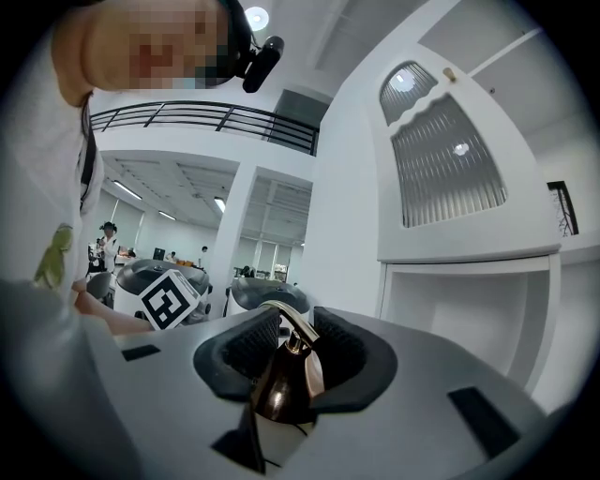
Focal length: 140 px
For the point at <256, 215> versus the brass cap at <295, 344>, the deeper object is the point at <256, 215>.
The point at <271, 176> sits 1.84 m from the camera.
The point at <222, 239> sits 1.39 m from the camera.
